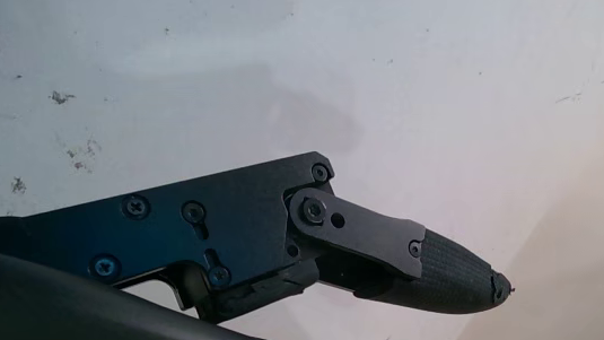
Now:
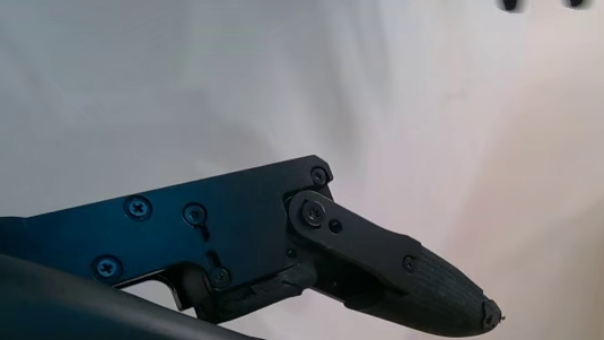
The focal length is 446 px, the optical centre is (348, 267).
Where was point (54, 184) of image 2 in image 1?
[167, 139]
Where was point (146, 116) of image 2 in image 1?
[267, 77]
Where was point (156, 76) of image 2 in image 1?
[285, 34]
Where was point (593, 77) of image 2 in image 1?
out of view
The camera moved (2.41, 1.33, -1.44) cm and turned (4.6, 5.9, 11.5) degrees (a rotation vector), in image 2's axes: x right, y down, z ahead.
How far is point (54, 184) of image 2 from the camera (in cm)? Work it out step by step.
Match in image 1: (167, 139)
Lens distortion: small
Without the rotation = (167, 139) rotated by (-4.6, -5.9, -11.5) degrees = (95, 216)
Disparity in x = 95 - 54 = 41 px
Pixels from centre = 95 - 348 = -253 px
Depth = (focal length * move right - pixels from centre * move ahead) / disparity = (446 * 2.41 - (-253) * (-1.44)) / 41 = (1074.86 - 364.32) / 41 = 710.54 / 41 = 17.3 cm
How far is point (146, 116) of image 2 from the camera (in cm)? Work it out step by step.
Match in image 1: (267, 77)
Lens distortion: small
Without the rotation = (267, 77) rotated by (-4.6, -5.9, -11.5) degrees = (189, 137)
Disparity in x = 189 - 146 = 43 px
Pixels from centre = 189 - 348 = -159 px
Depth = (focal length * move right - pixels from centre * move ahead) / disparity = (446 * 2.41 - (-159) * (-1.44)) / 43 = (1074.86 - 228.96) / 43 = 845.9 / 43 = 19.7 cm
